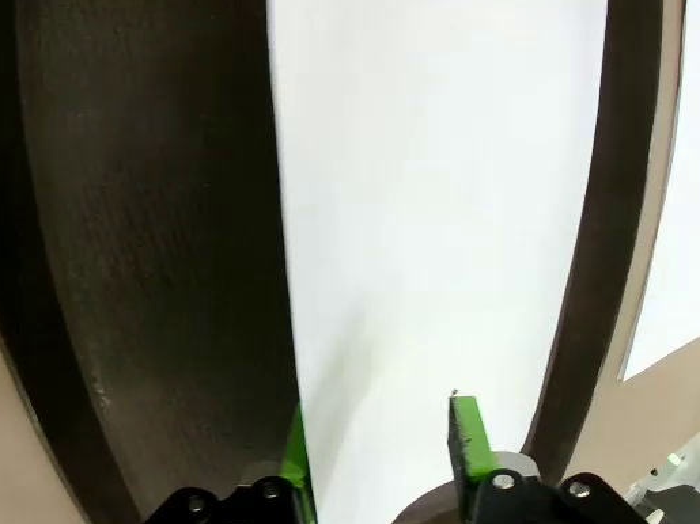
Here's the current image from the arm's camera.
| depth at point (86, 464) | 6.7 inches. |
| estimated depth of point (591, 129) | 8.9 inches. |
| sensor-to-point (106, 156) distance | 5.7 inches. |
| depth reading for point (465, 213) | 8.3 inches. |
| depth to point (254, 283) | 7.3 inches. |
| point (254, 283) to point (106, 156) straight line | 2.9 inches. |
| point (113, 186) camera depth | 5.9 inches. |
